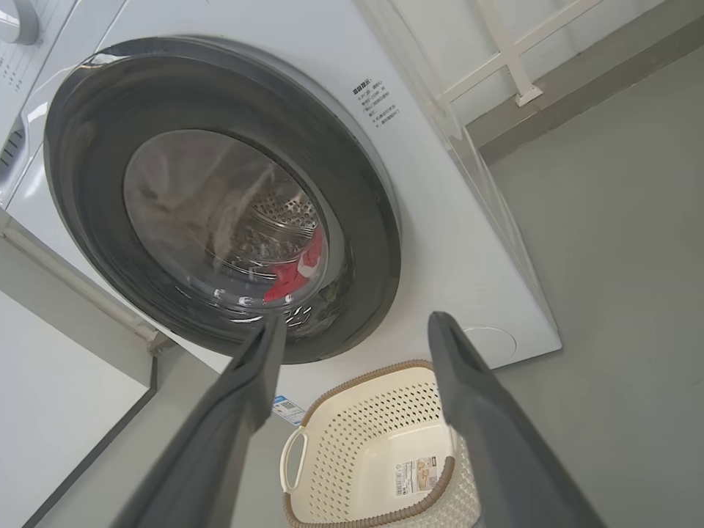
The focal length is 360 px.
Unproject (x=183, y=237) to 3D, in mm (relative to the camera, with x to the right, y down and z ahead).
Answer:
(-254, -39, 531)

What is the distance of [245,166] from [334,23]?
0.206 metres

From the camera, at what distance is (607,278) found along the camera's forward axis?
554 millimetres

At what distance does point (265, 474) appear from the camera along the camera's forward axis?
0.735 meters

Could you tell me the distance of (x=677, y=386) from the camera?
0.404 metres

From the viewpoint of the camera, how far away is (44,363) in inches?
49.19

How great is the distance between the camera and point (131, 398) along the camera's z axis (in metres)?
1.405

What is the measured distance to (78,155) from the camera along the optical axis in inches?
15.26

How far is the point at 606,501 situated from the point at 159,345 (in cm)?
181.3

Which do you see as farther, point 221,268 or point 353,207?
point 221,268

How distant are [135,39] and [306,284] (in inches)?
13.27

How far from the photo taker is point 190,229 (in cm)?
52.8

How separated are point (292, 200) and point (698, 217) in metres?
0.606

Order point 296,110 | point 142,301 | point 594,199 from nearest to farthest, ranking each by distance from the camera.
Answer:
1. point 296,110
2. point 142,301
3. point 594,199

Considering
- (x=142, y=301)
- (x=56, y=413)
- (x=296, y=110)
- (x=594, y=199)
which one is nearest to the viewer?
(x=296, y=110)

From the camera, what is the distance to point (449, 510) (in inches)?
14.82

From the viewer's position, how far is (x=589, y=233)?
2.073 ft

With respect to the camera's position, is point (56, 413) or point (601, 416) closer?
point (601, 416)

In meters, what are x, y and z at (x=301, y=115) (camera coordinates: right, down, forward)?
(-0.045, -0.132, 0.314)

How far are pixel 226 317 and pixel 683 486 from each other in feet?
1.925

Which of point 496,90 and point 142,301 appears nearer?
point 142,301

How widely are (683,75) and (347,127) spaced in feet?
3.011

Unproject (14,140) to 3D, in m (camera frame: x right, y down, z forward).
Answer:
(-0.429, -0.157, 0.425)
